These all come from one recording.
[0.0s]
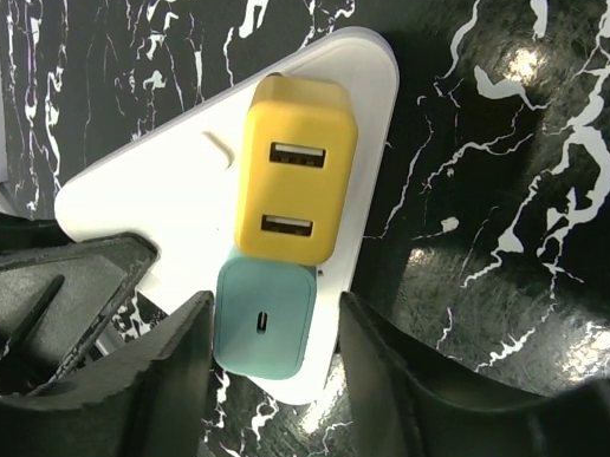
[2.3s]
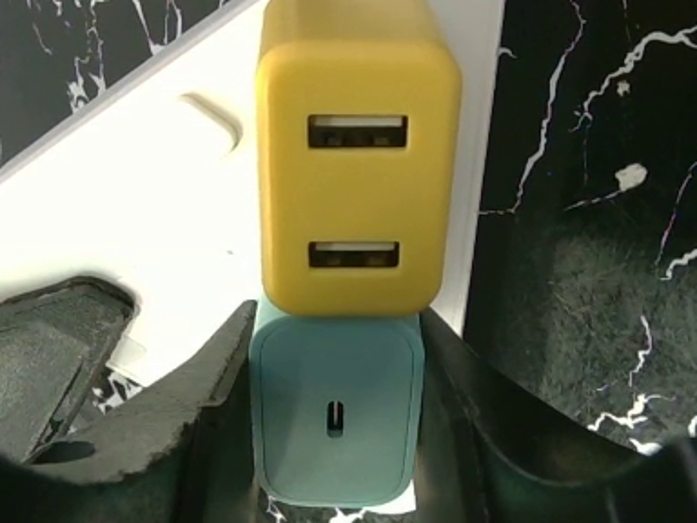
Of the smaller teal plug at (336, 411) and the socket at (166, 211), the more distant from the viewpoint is the socket.
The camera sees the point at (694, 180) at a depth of 13.8 cm.
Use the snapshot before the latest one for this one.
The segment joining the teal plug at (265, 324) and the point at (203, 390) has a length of 2.6 cm.
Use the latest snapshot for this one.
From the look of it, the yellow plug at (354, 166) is 9.3 cm from the camera.
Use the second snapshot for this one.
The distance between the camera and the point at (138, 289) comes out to 15.8 cm.
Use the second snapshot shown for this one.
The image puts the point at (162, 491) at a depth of 7.0 cm.
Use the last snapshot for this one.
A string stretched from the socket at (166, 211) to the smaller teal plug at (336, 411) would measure 5.8 cm.
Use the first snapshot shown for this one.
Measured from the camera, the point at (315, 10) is 18.0 cm away.
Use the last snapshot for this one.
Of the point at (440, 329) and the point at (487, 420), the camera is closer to the point at (487, 420).
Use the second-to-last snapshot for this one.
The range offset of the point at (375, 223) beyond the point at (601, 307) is 4.5 cm.
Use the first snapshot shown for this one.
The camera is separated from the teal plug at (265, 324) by 13.4 cm.
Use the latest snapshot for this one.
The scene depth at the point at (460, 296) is 15.7 cm.
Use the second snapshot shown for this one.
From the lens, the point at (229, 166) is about 13.9 cm away.
